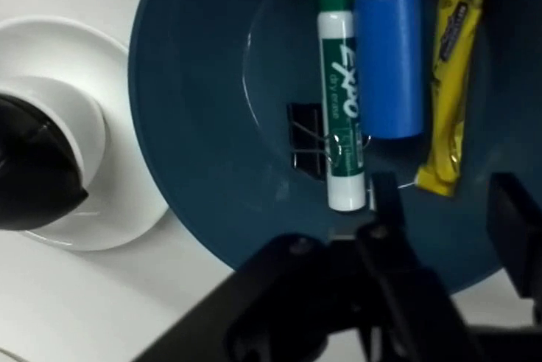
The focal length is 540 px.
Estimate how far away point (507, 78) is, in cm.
24.5
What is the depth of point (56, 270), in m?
0.313
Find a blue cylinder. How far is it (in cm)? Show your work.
Pixel: (391, 67)
Edge pixels: (357, 68), (425, 65)
Apparent span = √((425 − 357)² + (68 − 65)²) = 68 px
Physical span ≈ 3.0 cm
Distance from the camera = focal length × physical span / apparent span = 540 × 3.0 / 68 = 23.8 cm
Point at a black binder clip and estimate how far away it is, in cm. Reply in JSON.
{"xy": [307, 141], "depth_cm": 26.3}
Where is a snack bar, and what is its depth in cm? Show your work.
Pixel: (456, 71)
Edge pixels: (432, 76), (468, 80)
Apparent span = √((468 − 432)² + (80 − 76)²) = 36 px
Physical span ≈ 1.6 cm
Distance from the camera = focal length × physical span / apparent span = 540 × 1.6 / 36 = 24.0 cm
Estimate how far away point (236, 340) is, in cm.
9.2
